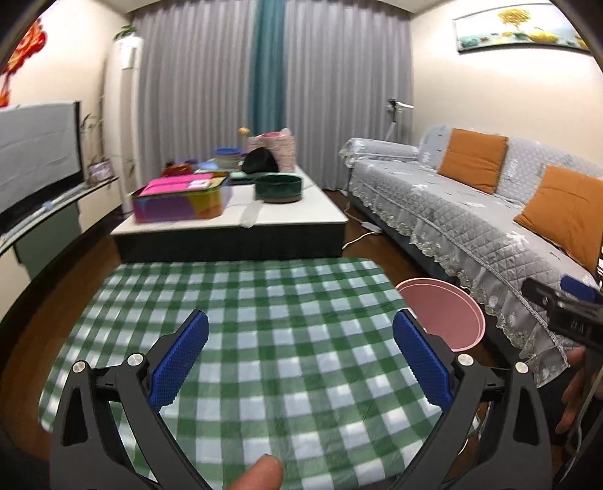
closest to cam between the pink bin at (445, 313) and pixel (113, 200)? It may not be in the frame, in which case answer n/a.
pink bin at (445, 313)
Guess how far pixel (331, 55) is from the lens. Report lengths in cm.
174.8
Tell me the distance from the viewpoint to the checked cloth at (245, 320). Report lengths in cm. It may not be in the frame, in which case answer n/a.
37.5
